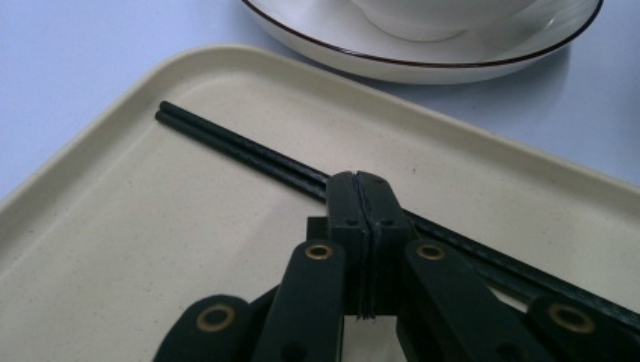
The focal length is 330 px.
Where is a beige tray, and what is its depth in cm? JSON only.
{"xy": [145, 227], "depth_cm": 10.9}
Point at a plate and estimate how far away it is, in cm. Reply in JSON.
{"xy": [323, 27], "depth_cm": 16.0}
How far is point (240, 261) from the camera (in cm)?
10.5
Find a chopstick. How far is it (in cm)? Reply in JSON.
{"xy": [513, 276], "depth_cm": 10.2}
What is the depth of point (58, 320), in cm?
9.4
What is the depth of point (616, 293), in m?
0.103
